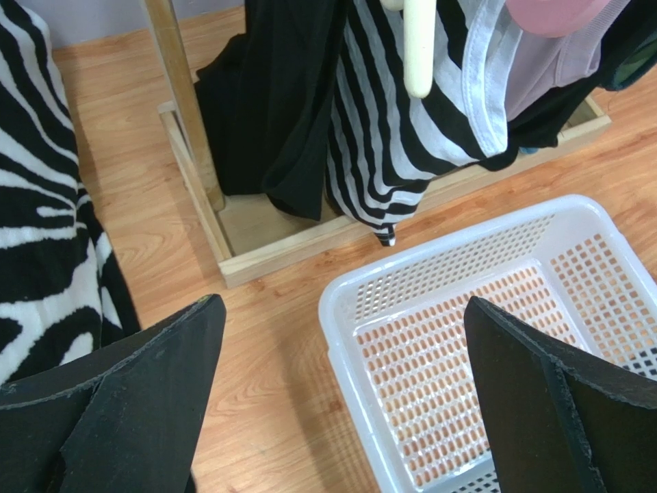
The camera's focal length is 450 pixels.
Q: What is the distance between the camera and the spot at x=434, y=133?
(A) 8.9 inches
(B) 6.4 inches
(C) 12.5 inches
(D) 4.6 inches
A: C
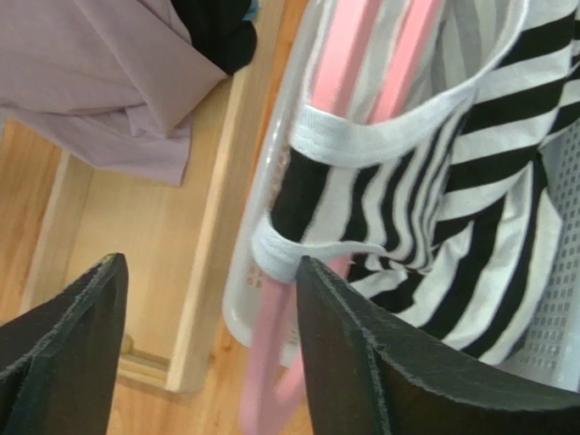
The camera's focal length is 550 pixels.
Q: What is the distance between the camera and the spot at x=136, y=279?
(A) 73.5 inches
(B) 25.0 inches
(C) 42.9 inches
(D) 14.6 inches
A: B
